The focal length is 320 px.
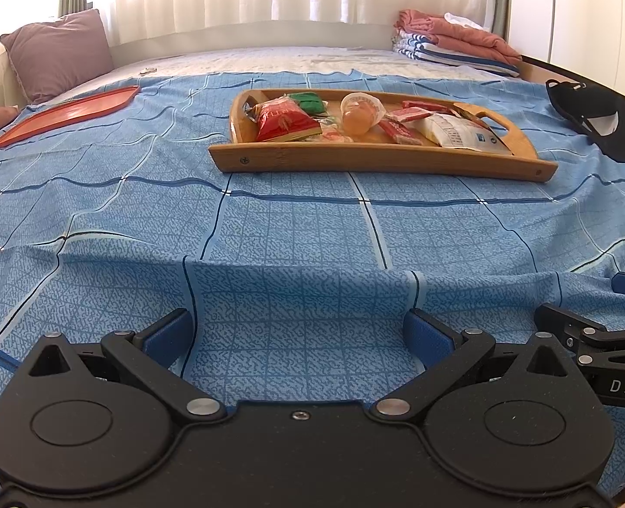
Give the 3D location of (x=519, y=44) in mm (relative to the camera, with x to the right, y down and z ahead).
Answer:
(1052, -1015, 1114)

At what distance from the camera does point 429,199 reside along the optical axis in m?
0.251

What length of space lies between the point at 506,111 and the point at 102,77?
151.1cm

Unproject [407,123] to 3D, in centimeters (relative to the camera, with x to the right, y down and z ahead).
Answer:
(11.3, -15.3, 35.1)

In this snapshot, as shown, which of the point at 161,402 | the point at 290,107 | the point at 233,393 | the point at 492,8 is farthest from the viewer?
the point at 492,8

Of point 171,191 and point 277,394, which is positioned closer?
point 277,394

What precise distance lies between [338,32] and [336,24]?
0.044 m

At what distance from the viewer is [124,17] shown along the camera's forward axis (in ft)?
3.670

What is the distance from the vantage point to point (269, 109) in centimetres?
30.1

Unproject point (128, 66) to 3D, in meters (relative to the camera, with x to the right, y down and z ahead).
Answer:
(-0.881, -0.890, 1.181)

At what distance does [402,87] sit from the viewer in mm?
545

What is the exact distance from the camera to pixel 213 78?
0.601 meters

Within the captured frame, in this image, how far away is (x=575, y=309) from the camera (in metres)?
0.154

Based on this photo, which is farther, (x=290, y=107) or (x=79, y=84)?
(x=79, y=84)

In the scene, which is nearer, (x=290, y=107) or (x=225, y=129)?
(x=290, y=107)

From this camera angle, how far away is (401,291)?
0.484ft

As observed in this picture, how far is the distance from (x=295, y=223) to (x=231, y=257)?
5.2 centimetres

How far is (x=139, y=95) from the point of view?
22.96 inches

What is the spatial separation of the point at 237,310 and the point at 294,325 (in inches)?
1.10

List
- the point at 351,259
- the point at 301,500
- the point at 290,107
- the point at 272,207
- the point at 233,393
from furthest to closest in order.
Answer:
the point at 290,107
the point at 272,207
the point at 351,259
the point at 233,393
the point at 301,500

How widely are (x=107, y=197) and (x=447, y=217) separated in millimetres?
277

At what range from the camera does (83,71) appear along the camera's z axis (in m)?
1.016

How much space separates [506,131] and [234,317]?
435 mm
